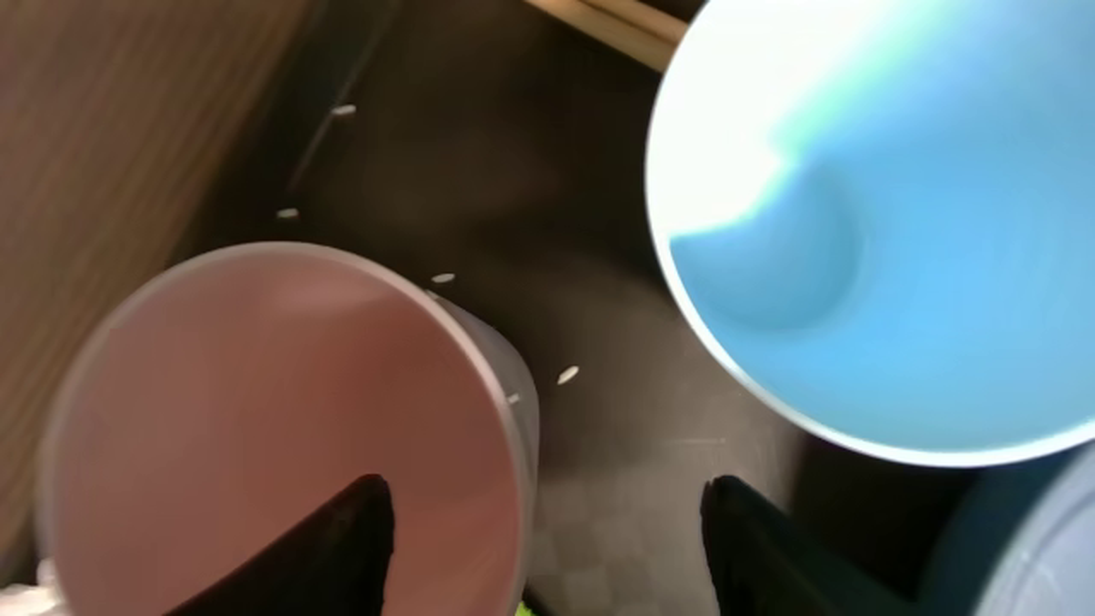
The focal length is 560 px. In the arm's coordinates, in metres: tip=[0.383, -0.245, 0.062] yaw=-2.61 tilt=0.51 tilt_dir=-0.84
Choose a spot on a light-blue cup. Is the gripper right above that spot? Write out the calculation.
Light-blue cup: pixel (842, 276)
Where the gripper would land: (571, 438)
Error right in the picture ≈ 0.073 m
Error up in the picture ≈ 0.047 m
Picture right, in the arm's axes = (cos(yaw), sin(yaw)) = (cos(-2.61), sin(-2.61)) = (-0.862, -0.507)
Picture up, in the arm's axes = (-sin(yaw), cos(yaw)) = (0.507, -0.862)
Move = error right * picture right + error up * picture up = 0.073 * (-0.862, -0.507) + 0.047 * (0.507, -0.862) = (-0.039, -0.078) m
Target = tip + move = (0.383, -0.245) + (-0.039, -0.078) = (0.344, -0.323) m
Length of the move = sqrt((-0.039)^2 + (-0.078)^2) = 0.087 m
Lined up (within 0.02 m)? 0.087 >= 0.02, so no
